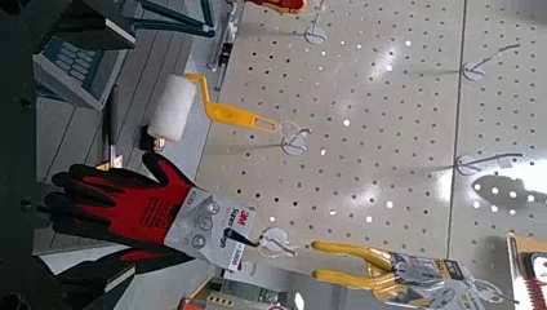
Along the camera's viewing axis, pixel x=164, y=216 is 0.318 metres out.
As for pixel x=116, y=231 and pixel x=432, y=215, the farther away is pixel x=432, y=215.
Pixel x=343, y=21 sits 0.495 metres from the camera.
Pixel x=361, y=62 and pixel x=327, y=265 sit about 0.337 metres from each other.
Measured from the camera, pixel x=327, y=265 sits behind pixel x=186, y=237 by 0.098 metres.
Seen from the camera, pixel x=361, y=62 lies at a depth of 0.479 metres.
